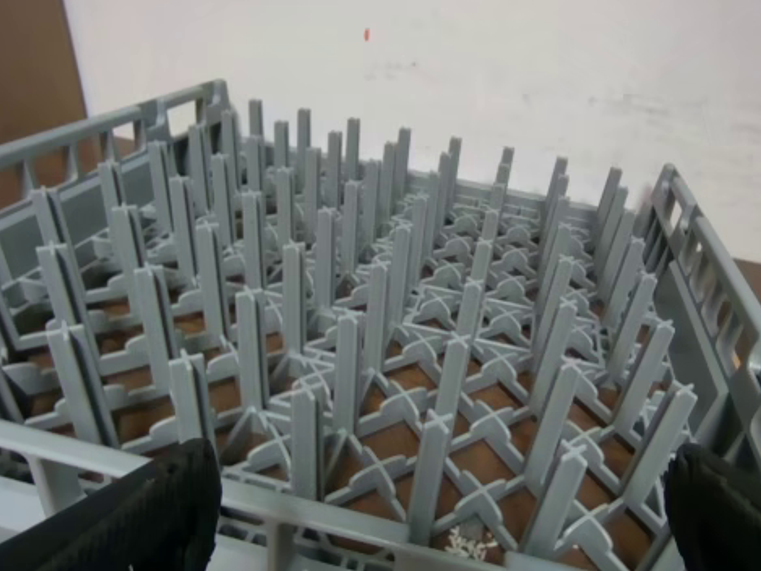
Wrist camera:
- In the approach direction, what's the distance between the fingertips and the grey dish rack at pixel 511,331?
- Roughly 0.264 meters.
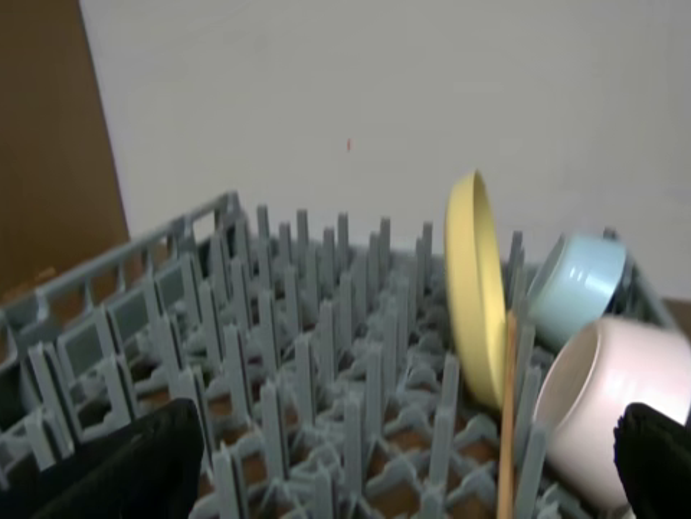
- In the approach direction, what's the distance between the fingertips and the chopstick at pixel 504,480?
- Roughly 0.124 meters.
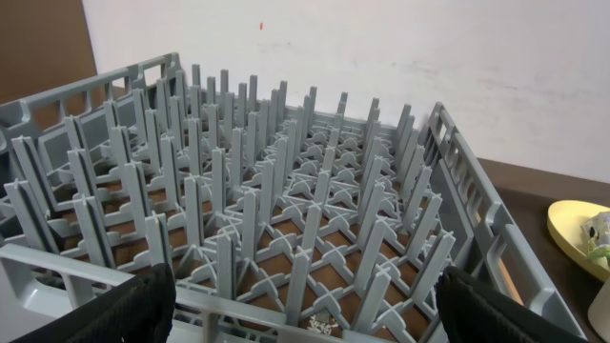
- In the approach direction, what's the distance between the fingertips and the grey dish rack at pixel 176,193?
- Roughly 0.230 meters.
